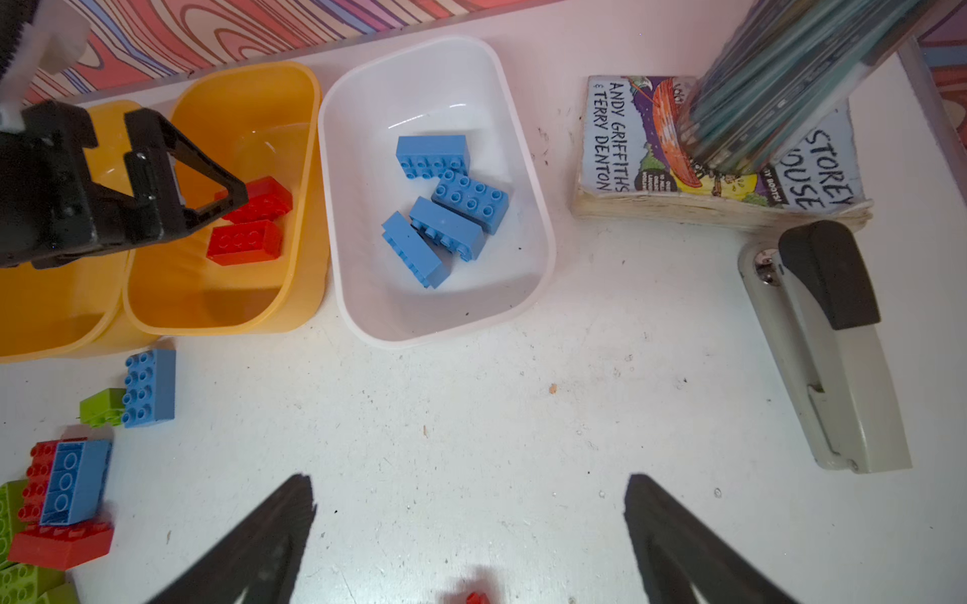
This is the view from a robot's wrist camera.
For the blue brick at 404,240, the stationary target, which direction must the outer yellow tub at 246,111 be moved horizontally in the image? Right.
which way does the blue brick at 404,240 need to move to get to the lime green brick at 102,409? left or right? Left.
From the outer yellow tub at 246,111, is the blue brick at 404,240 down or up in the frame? Down.
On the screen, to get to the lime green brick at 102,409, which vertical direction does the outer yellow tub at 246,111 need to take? Down.
